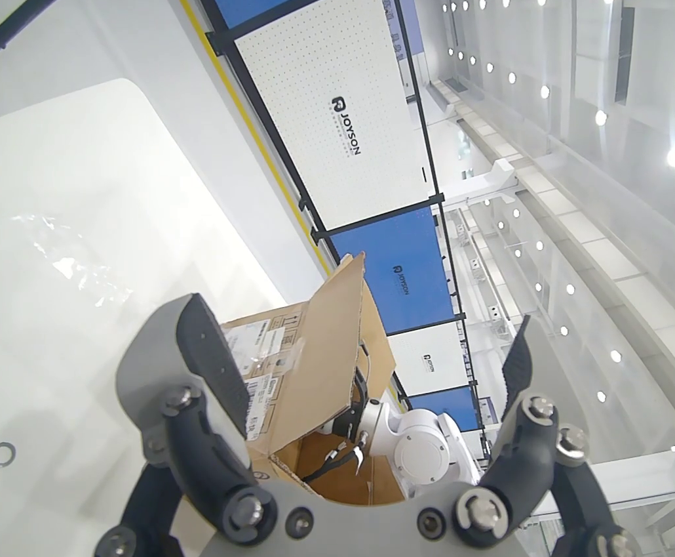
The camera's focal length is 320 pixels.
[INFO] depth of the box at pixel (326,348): 0.32 meters
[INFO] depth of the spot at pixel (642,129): 4.02 meters
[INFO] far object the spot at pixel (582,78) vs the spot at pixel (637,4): The spot at pixel (582,78)
